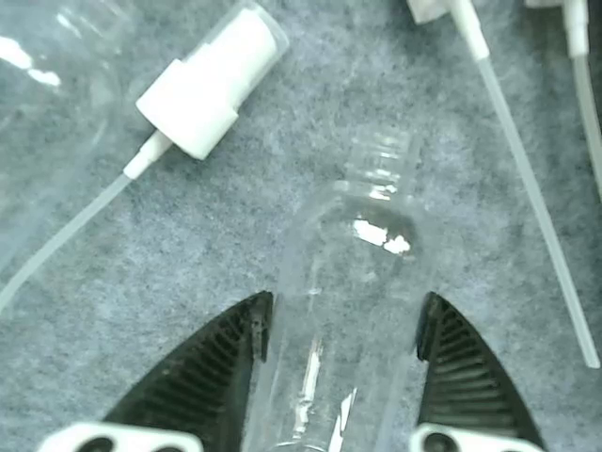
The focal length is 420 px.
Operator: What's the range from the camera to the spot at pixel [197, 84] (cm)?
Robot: around 11.0cm
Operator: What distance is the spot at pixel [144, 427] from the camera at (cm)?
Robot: around 7.6cm
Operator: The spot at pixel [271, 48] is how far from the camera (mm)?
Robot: around 115mm
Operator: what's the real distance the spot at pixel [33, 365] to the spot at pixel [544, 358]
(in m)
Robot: around 0.171m
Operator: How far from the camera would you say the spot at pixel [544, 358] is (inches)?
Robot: around 5.6in
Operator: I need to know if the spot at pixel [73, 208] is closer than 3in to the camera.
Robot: nope
